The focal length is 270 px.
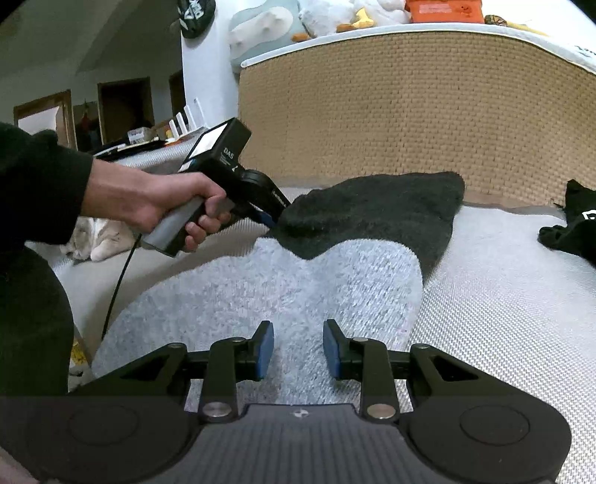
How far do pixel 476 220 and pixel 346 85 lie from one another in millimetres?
461

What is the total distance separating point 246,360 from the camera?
0.293 ft

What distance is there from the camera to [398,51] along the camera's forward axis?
1.576 ft

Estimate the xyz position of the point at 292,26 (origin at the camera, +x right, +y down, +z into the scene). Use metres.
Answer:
(-0.013, -0.758, 0.641)

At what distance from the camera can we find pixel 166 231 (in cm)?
26.8

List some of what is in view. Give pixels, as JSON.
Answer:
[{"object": "grey sock", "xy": [261, 298]}]

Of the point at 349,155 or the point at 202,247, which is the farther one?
the point at 349,155

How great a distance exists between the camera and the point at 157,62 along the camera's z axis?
112.99 inches

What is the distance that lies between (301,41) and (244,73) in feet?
0.74

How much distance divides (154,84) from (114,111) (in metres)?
0.69

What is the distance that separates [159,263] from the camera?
0.39m

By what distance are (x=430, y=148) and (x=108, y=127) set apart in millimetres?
4059

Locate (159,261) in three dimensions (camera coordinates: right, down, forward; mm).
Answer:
(-216, -5, 400)

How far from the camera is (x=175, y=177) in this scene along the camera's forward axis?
26.4 cm

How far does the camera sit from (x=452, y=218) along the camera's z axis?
375mm

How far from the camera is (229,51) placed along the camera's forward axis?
2.565ft

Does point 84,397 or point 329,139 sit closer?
point 84,397

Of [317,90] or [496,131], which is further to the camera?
[317,90]
